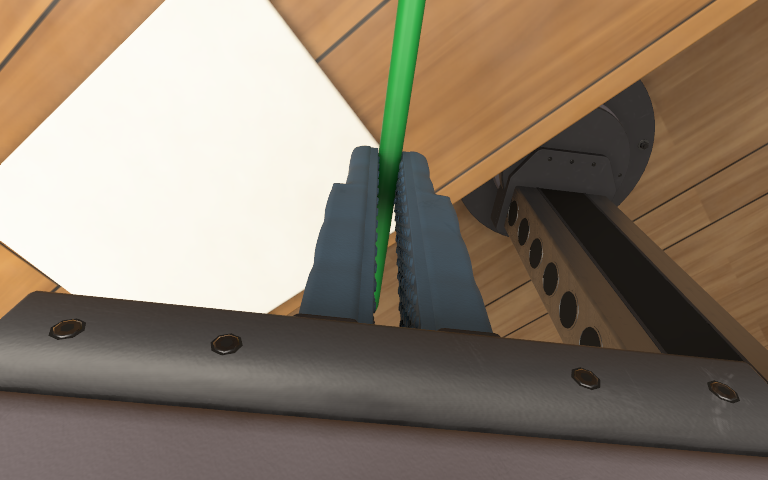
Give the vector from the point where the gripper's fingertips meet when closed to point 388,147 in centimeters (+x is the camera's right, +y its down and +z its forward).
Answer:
(0.1, -0.9, -1.5)

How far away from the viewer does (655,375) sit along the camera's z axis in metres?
0.078

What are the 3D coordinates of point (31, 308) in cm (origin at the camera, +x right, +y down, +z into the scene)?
(-5.6, 1.1, 7.3)

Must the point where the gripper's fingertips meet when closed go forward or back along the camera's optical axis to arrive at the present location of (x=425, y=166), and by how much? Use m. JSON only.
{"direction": "back", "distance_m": 0.020}

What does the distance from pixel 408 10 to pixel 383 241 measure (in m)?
0.097

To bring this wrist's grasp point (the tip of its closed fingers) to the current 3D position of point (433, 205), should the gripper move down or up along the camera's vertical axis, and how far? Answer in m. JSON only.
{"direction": "down", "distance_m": 0.018}

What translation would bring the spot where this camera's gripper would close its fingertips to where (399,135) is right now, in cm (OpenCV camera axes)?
(0.5, -1.4, -1.7)

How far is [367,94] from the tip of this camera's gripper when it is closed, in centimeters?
16.6

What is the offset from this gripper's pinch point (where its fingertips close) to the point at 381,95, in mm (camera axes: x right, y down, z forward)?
(-3, -81, 144)

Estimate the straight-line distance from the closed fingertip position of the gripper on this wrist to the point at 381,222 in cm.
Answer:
2.2

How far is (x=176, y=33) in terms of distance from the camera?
32.0 centimetres

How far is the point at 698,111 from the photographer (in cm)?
109.8

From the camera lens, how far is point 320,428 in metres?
0.060

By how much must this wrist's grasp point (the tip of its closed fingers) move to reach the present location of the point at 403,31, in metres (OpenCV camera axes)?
(0.006, -0.048, -0.037)

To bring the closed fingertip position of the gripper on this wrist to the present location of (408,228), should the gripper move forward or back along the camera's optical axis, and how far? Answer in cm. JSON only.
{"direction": "back", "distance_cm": 6.6}

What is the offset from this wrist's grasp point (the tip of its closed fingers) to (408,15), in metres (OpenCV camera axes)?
(0.008, -0.052, -0.040)

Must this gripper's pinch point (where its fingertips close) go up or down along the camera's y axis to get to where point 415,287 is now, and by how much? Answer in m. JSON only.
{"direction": "down", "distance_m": 0.041}

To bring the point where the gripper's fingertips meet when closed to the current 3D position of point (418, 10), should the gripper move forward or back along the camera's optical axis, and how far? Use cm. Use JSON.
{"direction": "back", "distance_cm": 4.0}
